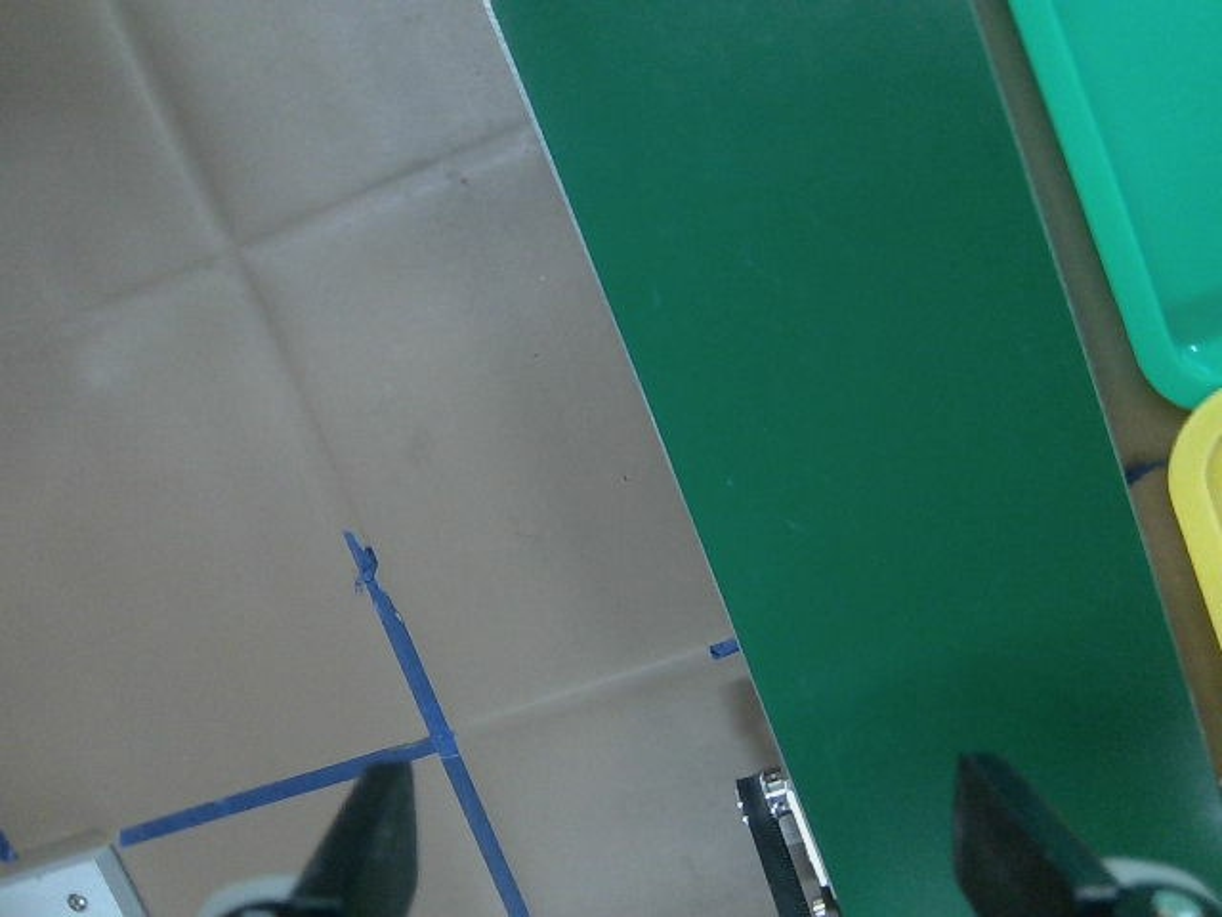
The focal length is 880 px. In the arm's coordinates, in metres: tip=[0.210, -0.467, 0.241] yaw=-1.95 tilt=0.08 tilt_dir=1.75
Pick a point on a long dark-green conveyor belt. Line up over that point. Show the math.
Long dark-green conveyor belt: at (791, 172)
Spot straight below the gripper: (681, 515)
Offset right in the picture ≈ 0.038 m
Offset up in the picture ≈ 0.134 m
Picture right, in the arm's axes = (cos(yaw), sin(yaw)) = (cos(-1.95), sin(-1.95)) = (-0.370, -0.929)
Picture up, in the arm's axes = (-sin(yaw), cos(yaw)) = (0.929, -0.370)
Move = offset right · picture right + offset up · picture up = 0.038 · (-0.370, -0.929) + 0.134 · (0.929, -0.370) = (0.110, -0.085) m
Target = tip + move = (0.210, -0.467) + (0.110, -0.085) = (0.320, -0.552) m
Distance to move = √(0.110² + (-0.085)²) = 0.139 m
Lined up to begin with (within 0.02 m)? 0.139 ≥ 0.02, so no
